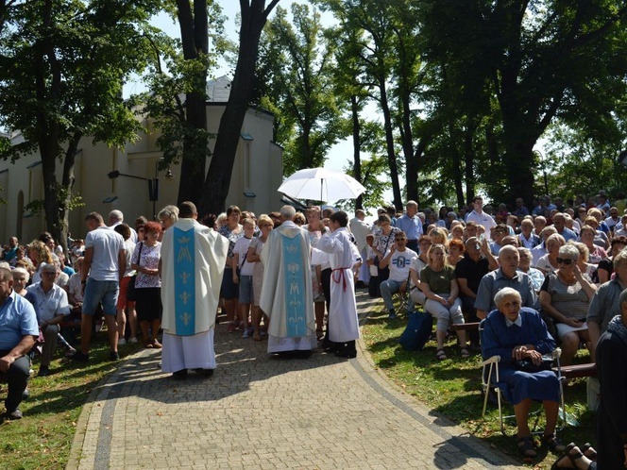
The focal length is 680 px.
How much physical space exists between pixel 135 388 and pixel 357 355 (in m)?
3.47

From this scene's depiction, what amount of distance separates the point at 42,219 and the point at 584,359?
40.5 meters

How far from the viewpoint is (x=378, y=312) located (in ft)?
45.4

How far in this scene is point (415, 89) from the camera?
1646 inches

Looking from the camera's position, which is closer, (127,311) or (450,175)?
(127,311)

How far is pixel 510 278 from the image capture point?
8185 millimetres

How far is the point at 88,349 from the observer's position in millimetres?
10244

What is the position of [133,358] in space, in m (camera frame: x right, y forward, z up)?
(-2.70, 10.10, -1.85)

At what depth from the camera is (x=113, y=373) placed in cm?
906

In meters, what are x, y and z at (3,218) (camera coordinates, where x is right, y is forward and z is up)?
(-23.22, 50.18, 1.24)

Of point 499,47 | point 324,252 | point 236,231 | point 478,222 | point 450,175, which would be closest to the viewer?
point 324,252

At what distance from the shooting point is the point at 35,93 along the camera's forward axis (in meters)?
23.2

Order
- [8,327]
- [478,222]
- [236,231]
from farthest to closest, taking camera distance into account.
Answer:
[478,222] > [236,231] > [8,327]

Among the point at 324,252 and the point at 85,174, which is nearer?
the point at 324,252

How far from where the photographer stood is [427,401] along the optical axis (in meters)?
7.75

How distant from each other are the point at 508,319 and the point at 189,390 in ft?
12.7

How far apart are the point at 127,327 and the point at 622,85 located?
981 inches

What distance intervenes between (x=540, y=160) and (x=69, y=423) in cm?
3080

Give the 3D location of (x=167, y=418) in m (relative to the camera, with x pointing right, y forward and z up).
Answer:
(-1.52, 6.99, -1.91)

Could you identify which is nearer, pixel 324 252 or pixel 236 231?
pixel 324 252

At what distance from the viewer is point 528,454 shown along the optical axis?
589 cm

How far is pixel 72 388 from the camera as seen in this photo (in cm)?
853

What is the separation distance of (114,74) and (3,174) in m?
30.5
